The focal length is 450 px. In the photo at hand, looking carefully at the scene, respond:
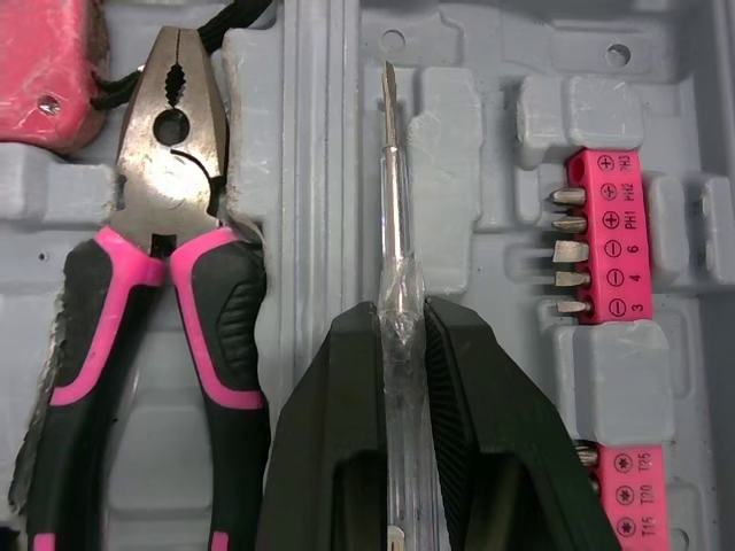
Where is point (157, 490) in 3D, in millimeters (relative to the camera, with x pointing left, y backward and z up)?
(51, -109, -53)

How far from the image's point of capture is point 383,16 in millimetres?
132

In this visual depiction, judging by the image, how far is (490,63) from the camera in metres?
0.130

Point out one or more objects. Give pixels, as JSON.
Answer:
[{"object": "slim clear-handled screwdriver", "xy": [393, 207]}]

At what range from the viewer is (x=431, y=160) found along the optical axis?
0.368ft

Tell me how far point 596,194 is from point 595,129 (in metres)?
0.017

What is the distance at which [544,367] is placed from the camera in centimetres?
11.8

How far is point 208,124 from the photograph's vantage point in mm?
112

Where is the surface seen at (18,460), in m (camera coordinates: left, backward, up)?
(0.079, -0.101, -0.042)

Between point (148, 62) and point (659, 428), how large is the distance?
15.6 centimetres

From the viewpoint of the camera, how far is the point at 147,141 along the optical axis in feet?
0.360

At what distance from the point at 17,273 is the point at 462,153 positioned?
11.2 centimetres

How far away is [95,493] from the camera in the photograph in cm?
10.7

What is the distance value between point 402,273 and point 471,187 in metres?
0.028

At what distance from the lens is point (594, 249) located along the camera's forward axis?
115mm

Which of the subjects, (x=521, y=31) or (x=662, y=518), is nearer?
(x=662, y=518)
